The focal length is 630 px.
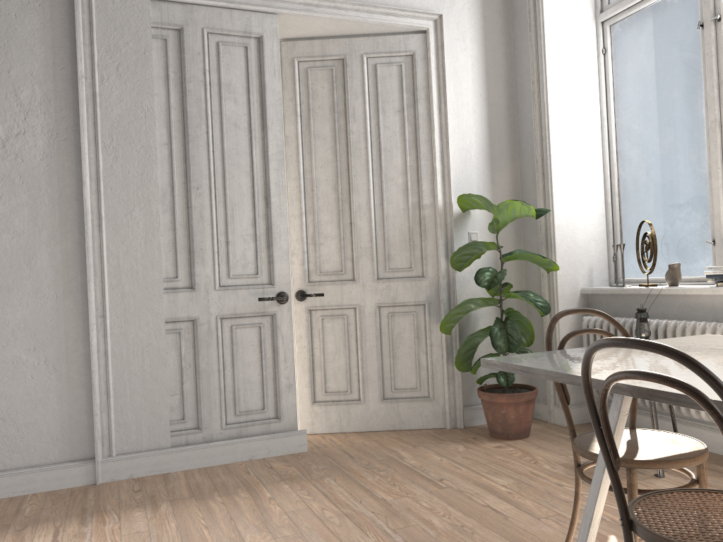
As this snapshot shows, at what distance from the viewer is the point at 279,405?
13.1ft

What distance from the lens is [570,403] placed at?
14.3 ft

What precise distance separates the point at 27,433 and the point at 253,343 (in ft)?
4.38

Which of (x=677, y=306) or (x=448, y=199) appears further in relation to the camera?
(x=448, y=199)

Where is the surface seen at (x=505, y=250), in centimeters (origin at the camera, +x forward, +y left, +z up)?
(462, -107, 19)

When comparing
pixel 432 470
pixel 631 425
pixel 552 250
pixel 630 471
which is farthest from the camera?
pixel 552 250

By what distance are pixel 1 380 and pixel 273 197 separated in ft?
6.07

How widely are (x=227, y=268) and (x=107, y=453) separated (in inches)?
49.9

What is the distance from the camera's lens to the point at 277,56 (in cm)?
403

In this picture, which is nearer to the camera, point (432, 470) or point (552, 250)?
point (432, 470)

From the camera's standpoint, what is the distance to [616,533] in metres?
2.53

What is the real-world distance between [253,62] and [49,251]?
169 centimetres

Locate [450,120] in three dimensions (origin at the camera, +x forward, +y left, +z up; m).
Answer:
(4.47, -0.64, 1.12)

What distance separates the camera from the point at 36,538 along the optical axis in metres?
2.78

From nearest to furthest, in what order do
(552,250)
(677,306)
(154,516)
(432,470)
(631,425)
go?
(631,425), (154,516), (432,470), (677,306), (552,250)

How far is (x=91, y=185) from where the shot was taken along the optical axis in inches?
141

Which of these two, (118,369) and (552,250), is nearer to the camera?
(118,369)

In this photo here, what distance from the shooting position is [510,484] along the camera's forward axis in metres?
3.18

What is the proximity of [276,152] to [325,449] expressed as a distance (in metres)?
1.93

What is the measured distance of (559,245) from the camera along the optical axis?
4.35 meters

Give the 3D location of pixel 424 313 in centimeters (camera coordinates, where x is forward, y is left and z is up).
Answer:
(444, -45, -26)

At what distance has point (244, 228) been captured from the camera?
13.0 ft

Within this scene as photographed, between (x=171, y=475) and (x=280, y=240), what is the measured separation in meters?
1.55
